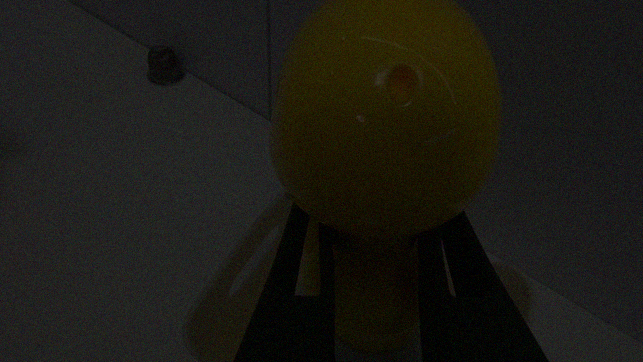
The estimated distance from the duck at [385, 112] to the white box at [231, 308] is 12.3 centimetres.
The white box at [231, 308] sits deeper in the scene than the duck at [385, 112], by 9.1 centimetres.
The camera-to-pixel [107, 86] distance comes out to 38.5 centimetres.
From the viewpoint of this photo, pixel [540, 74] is 20.6 centimetres away.
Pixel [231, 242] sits 29.9 centimetres from the camera.
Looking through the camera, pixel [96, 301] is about 26.1 centimetres away.
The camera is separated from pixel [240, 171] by 34.0 centimetres.
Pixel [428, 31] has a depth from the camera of 7.4 centimetres.
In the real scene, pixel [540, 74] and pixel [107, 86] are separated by 37.4 centimetres, point to point.
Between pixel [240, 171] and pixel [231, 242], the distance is 6.9 centimetres.
